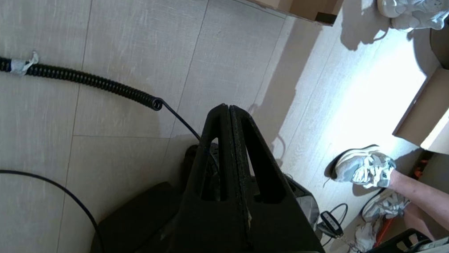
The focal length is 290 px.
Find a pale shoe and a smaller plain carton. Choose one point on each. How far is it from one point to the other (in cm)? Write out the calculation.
Pale shoe: at (363, 168), depth ≈ 99.5 cm
Smaller plain carton: at (438, 115), depth ≈ 100.9 cm
Offset in the image plane ≈ 33.2 cm
Depth offset = 100.9 − 99.5 = 1.4 cm
Straight-line distance = √(offset in the image plane² + depth offset²) = √(33.2² + 1.4²) = 33.2 cm
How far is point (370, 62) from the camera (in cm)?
86.9
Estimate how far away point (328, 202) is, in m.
1.16
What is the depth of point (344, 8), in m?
0.72
